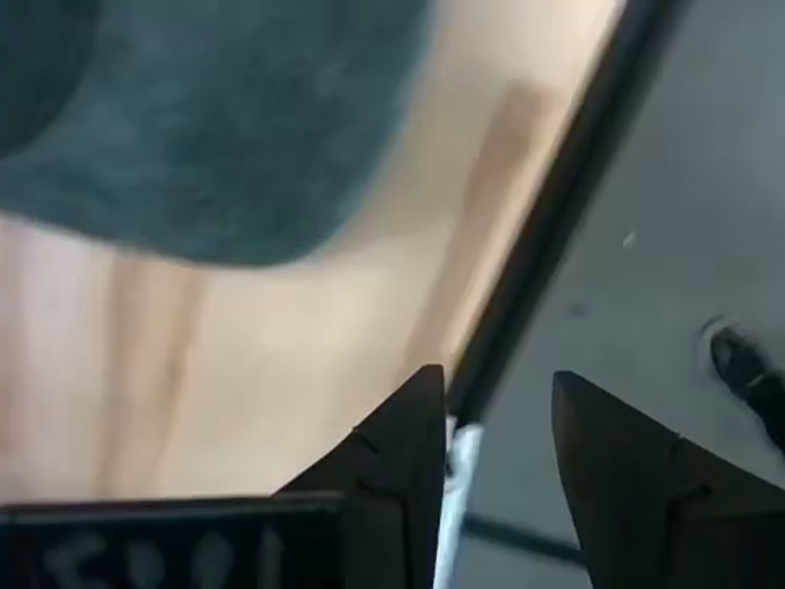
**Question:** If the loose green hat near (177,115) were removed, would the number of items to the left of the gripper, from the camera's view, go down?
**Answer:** Yes

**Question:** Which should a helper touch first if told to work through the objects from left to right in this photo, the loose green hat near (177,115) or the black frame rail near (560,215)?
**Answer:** The loose green hat

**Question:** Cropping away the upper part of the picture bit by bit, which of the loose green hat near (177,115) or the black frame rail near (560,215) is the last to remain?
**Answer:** The black frame rail

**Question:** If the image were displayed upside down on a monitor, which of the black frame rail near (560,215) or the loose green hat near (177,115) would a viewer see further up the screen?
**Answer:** The black frame rail

